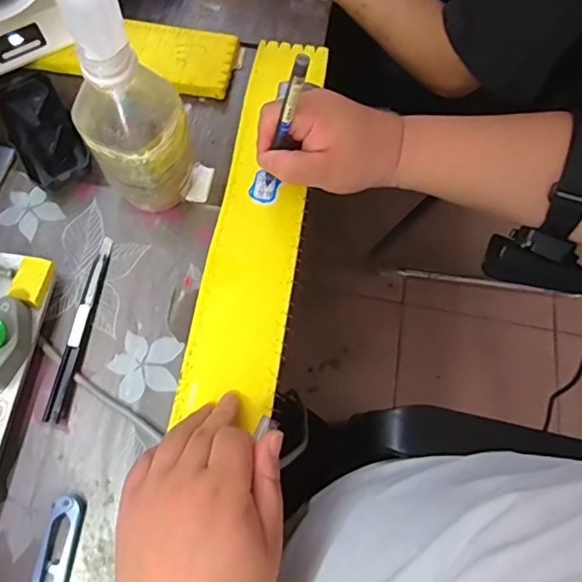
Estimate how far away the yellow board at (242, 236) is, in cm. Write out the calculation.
Edge pixels: (297, 44), (216, 403)
True size across the view ≈ 29.2 cm
Size in the image = √((297 − 216)² + (403 − 44)²) = 368 px
Focal length ≈ 530 px
Depth = focal length × true size / size in the image = 530 × 29.2 / 368 = 42.1 cm
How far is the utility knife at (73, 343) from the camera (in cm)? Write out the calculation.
Edge pixels: (108, 238), (52, 424)
True size across the view ≈ 14.5 cm
Size in the image = √((108 − 52)² + (424 − 238)²) = 194 px
Depth = focal length × true size / size in the image = 530 × 14.5 / 194 = 39.6 cm
